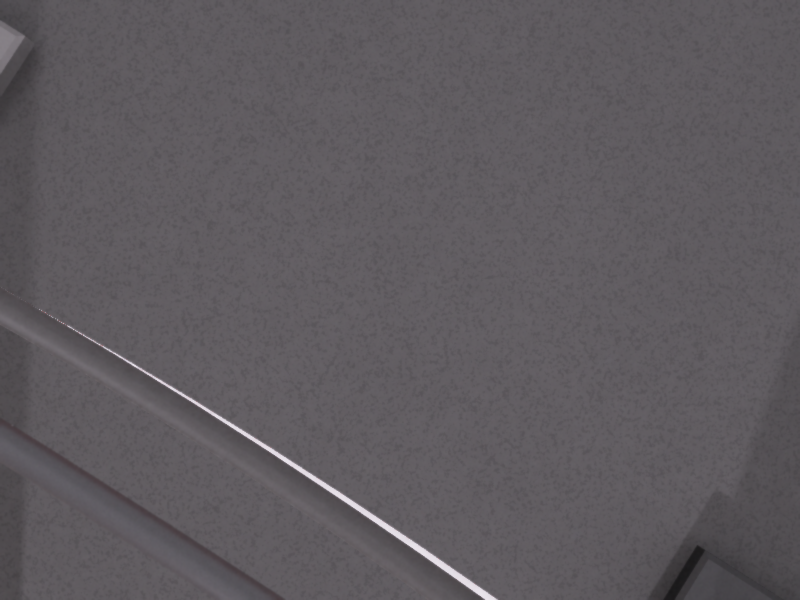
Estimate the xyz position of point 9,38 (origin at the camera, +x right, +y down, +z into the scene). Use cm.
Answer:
(-14.3, -9.6, 40.6)

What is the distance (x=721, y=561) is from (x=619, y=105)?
0.567 ft

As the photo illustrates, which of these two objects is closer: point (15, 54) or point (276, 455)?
point (276, 455)

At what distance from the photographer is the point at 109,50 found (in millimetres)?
421

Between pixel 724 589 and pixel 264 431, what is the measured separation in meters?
0.18

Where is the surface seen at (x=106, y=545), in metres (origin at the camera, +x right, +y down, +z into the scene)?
(-0.110, 0.092, 0.414)

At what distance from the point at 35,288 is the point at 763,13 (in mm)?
295

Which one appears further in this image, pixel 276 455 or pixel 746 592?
pixel 746 592

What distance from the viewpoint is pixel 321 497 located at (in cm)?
25.9

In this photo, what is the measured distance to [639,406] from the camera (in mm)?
415

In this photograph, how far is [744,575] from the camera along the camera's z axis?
400mm

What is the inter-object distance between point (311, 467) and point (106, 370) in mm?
166

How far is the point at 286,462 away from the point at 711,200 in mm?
222

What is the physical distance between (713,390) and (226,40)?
227 millimetres

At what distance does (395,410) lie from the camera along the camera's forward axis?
0.41m

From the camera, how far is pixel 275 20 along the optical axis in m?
0.42

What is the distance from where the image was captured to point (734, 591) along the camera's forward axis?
0.40 meters

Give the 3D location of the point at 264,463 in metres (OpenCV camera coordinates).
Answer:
(-0.032, 0.038, 0.260)

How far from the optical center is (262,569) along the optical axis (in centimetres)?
41.3

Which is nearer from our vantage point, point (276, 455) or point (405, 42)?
point (276, 455)

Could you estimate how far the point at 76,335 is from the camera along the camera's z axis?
259 mm
